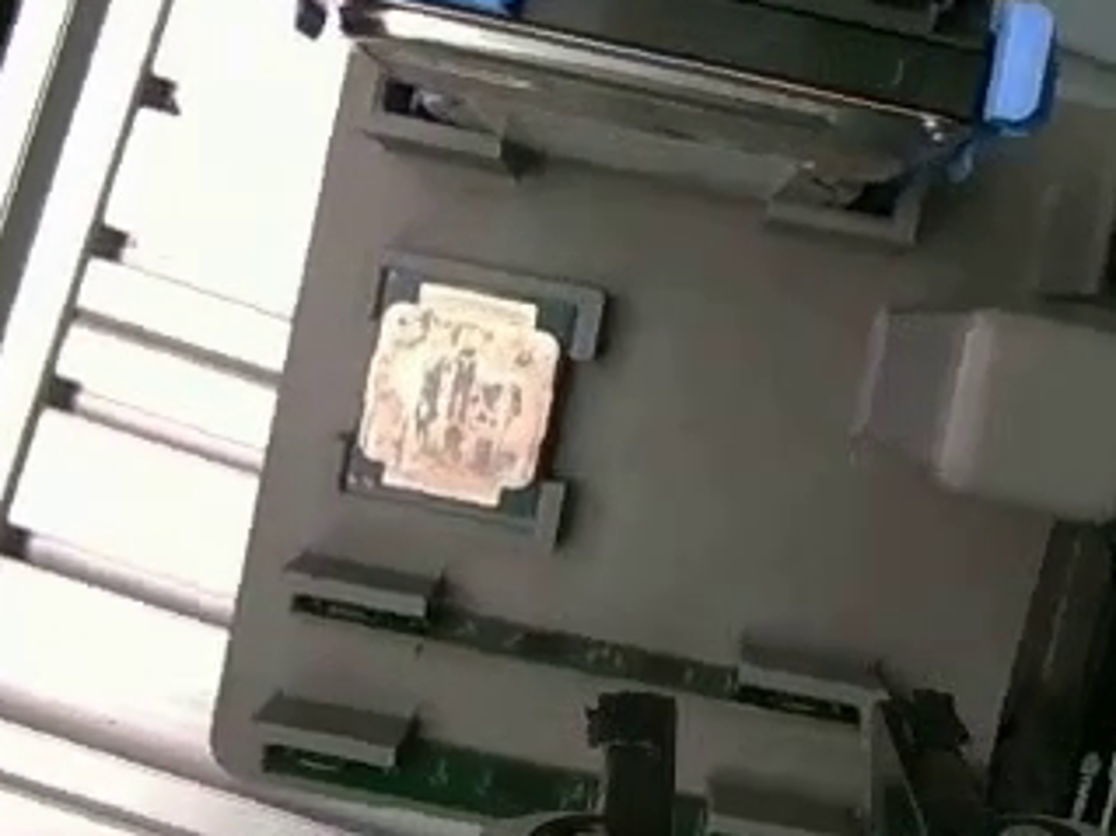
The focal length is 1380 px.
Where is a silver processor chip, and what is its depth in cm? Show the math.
Position in the image: (460, 407)
Opposite edges: (439, 494), (479, 295)
Span in pixels = √((479 − 439)² + (494 − 295)²) = 203 px
Real span ≈ 4.8 cm
Depth = focal length × real span ÷ span in pixels = 1380 × 4.8 ÷ 203 = 32.6 cm
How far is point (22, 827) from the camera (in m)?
0.348
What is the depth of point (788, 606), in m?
0.343
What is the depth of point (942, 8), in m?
0.195
